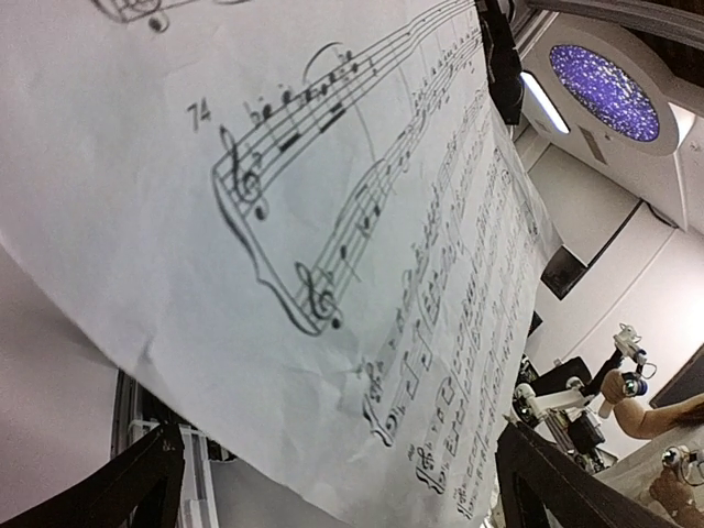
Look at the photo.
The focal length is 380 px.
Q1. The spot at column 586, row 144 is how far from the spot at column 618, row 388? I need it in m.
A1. Close to 4.357 m.

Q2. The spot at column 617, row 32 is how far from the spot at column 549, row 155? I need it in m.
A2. Close to 3.772 m.

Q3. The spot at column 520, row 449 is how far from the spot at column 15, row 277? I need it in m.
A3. Close to 0.554 m.

